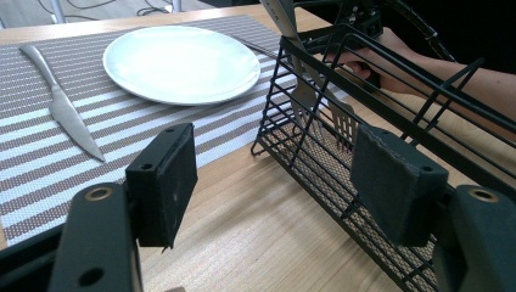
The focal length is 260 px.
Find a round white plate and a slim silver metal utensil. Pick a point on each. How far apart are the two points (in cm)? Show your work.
Round white plate: at (181, 65), depth: about 36.3 cm
Slim silver metal utensil: at (63, 112), depth: about 26.4 cm
Offset in the image plane: about 12.0 cm
Depth offset = 36.3 - 26.4 = 9.9 cm
Straight-line distance = sqrt(offset in the image plane^2 + depth offset^2) = sqrt(12.0^2 + 9.9^2) = 15.6 cm
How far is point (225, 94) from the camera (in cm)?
31.4
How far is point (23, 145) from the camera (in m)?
0.235
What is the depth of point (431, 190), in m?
0.073
